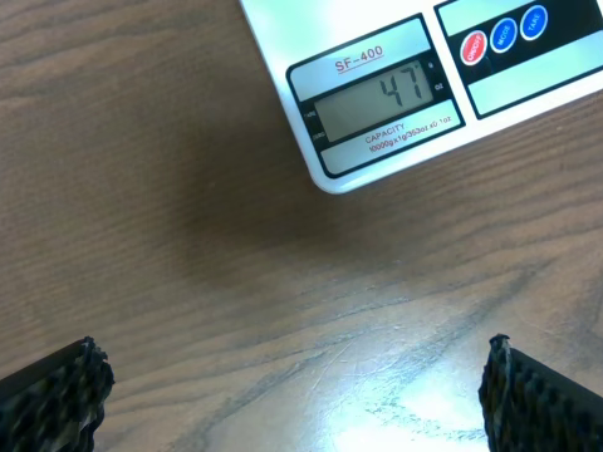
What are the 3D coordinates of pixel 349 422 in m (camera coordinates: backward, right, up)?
(-0.192, 0.023, -0.093)

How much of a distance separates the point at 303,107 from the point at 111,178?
104 millimetres

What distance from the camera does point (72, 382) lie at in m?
0.085

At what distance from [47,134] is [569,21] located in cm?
25.8

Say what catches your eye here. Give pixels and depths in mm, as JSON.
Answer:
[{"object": "display", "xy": [383, 107], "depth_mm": 185}]

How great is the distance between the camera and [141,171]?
0.206 metres

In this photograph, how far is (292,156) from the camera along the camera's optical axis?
0.663 feet

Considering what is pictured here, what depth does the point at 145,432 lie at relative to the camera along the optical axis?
0.195 m

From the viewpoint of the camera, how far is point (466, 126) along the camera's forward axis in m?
0.185

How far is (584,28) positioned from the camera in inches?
7.17

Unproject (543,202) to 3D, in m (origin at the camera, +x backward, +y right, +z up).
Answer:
(-0.195, 0.115, 0.011)

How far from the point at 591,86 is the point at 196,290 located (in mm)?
206

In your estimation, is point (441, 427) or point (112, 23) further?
point (112, 23)

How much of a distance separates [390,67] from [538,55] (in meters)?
0.067

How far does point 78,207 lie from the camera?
0.675ft

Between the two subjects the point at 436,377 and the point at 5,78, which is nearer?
the point at 436,377

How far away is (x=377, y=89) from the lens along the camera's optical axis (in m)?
0.185
